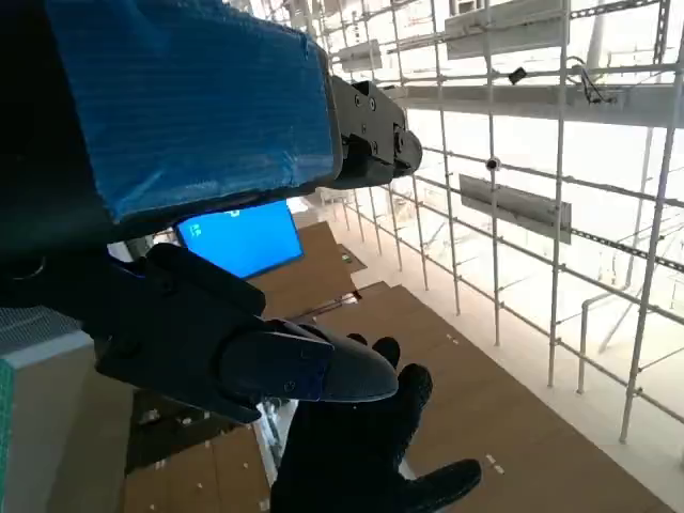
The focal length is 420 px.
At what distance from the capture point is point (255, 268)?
52.04 inches

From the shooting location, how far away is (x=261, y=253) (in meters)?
1.321

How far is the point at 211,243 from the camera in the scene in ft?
4.087
